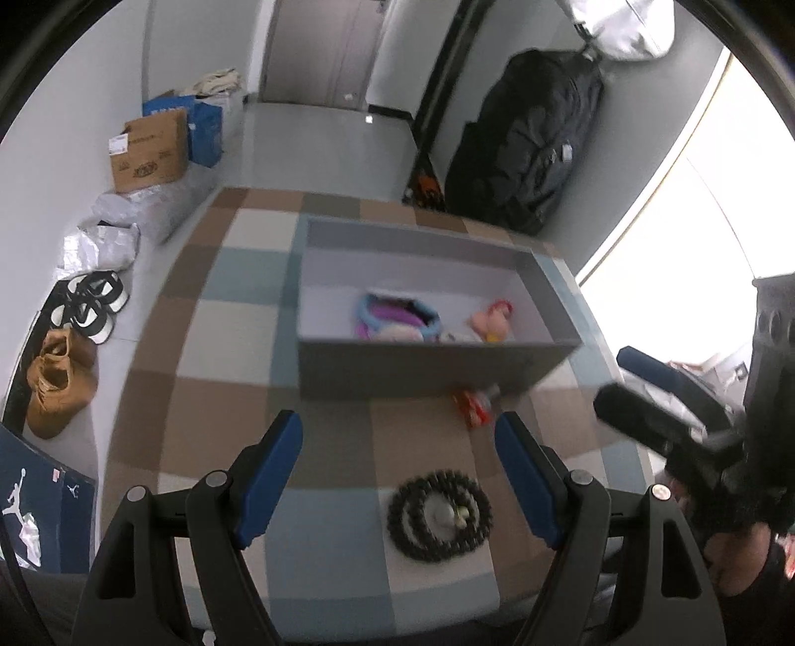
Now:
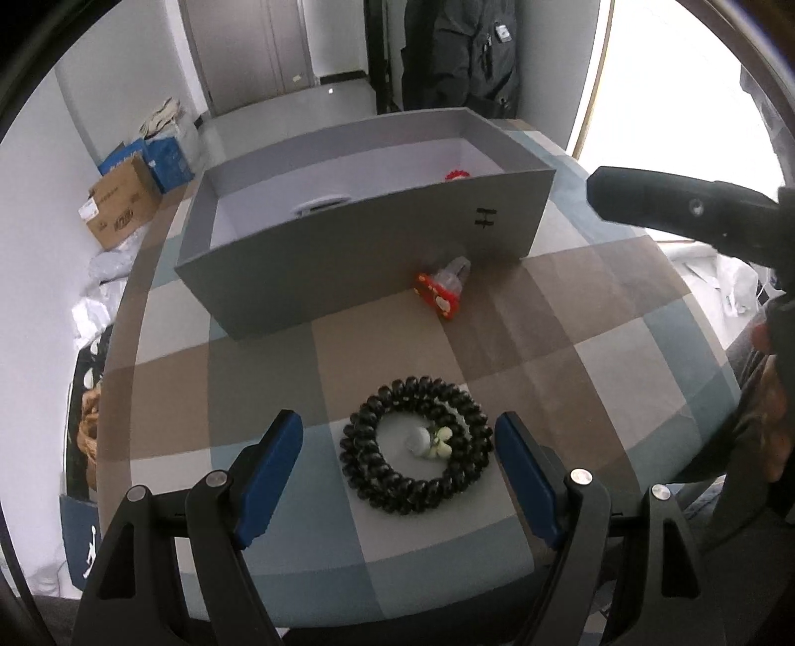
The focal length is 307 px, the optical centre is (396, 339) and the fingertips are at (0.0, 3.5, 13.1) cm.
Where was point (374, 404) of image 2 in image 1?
[424, 485]
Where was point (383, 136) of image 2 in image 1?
[460, 253]
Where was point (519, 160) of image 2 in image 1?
[559, 325]
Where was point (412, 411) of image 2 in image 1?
[441, 491]
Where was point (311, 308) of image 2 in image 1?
[372, 393]
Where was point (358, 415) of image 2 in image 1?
[406, 489]
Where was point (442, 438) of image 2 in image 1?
[462, 514]
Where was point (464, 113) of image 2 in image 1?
[527, 254]
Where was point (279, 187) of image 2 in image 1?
[360, 262]
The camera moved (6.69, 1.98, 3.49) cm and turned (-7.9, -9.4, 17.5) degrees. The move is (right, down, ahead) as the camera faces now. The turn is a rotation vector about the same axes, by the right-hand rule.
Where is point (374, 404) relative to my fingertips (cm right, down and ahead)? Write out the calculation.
Same point in image 1: (424, 485)
Lens distortion: small
With the camera's turn undone = (424, 485) rotated by (7.9, 9.4, -17.5) degrees = (509, 419)
Parallax in x = 509 − 374 = 135 px
Pixels from centre = 509 − 396 = 113 px
Depth = (focal length × move right − pixels from centre × move ahead) / parallax = (307 × 6.69 − 113 × 3.49) / 135 = (2053.83 − 394.37) / 135 = 1659.46 / 135 = 12.3 cm
Right of the camera = (x − centre x) × depth / focal length = (374 − 396) × 12.3 / 307 = -0.9 cm
Down from the camera = (y − centre y) × depth / focal length = (404 − 339) × 12.3 / 307 = 2.6 cm
Offset = (right, down, depth) − fingertips = (-0.9, 2.6, 12.3) − (0.0, 3.5, 13.1) = (-0.9, -0.9, -0.8) cm
If I closed now, would that point be between the fingertips? yes
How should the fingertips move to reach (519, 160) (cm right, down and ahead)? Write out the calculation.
Same point in image 1: (559, 325)
Lens distortion: noticeable, but triangulation still works here
With the camera's turn undone = (559, 325) rotated by (7.9, 9.4, -17.5) degrees = (615, 215)
Parallax in x = 615 − 519 = 96 px
Pixels from centre = 615 − 396 = 219 px
Depth = (focal length × move right − pixels from centre × move ahead) / parallax = (307 × 6.69 − 219 × 3.49) / 96 = (2053.83 − 764.31) / 96 = 1289.52 / 96 = 13.4 cm
Right of the camera ≈ 6.6 cm
Down from the camera ≈ -9.5 cm
Offset = (right, down, depth) − fingertips = (6.6, -9.5, 13.4) − (0.0, 3.5, 13.1) = (6.6, -13.0, 0.3) cm
If I closed now, would that point be between the fingertips? no
